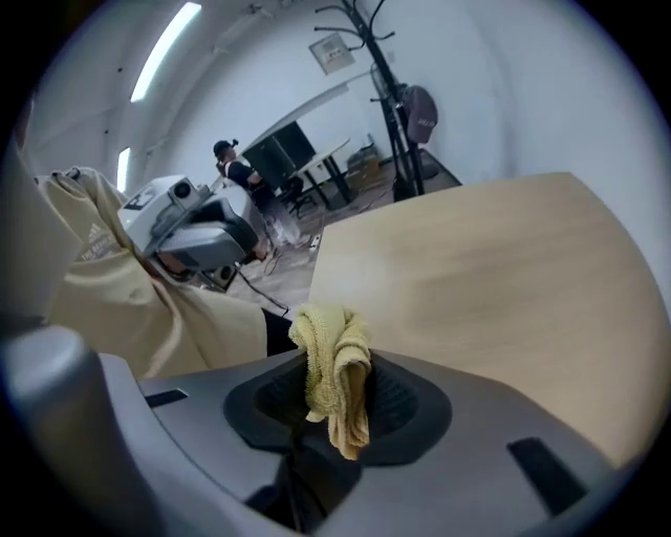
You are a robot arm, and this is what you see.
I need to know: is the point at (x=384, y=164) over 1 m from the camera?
yes

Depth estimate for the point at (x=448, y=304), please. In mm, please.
The point at (x=448, y=304) sits about 256 mm away.

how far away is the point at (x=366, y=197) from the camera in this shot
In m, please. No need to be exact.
Looks like 2.30 m.

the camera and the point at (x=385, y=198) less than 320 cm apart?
yes

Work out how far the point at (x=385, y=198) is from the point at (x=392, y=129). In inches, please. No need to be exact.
Close to 56 in.

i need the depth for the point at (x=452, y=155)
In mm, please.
Close to 1422 mm.

